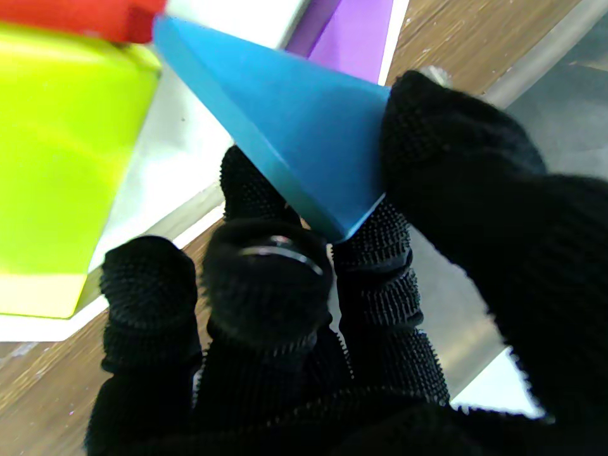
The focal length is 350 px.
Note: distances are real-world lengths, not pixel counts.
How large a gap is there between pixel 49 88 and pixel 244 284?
0.05 m

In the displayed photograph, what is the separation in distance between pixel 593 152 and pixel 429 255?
207 millimetres

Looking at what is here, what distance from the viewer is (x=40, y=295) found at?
0.10 metres

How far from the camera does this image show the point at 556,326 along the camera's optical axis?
0.05m

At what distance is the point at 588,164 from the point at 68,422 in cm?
52.9

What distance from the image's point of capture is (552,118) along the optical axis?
0.39m

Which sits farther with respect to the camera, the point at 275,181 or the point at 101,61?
the point at 275,181

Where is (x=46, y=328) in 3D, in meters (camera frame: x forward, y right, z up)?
(0.113, -0.087, -0.034)

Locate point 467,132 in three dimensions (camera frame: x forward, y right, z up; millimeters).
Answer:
(66, 30, 18)

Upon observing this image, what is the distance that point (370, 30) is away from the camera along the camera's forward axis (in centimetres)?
11.4

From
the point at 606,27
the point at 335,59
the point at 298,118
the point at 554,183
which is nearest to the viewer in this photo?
the point at 554,183

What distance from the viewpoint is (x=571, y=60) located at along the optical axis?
0.39 m

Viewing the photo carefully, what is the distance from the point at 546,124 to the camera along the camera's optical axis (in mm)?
391

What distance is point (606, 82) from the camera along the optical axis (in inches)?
15.12

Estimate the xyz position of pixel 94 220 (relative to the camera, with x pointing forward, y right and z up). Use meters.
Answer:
(0.085, -0.053, 0.002)

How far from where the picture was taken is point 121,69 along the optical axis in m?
0.06

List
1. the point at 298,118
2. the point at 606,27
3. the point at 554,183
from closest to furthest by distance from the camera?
the point at 554,183, the point at 298,118, the point at 606,27

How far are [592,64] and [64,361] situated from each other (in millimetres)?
544

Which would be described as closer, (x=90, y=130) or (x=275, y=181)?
(x=90, y=130)

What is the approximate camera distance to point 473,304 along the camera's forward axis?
376 millimetres

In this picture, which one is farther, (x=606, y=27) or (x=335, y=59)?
(x=606, y=27)

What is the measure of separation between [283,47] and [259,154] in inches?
1.42

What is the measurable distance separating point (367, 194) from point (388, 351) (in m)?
0.06
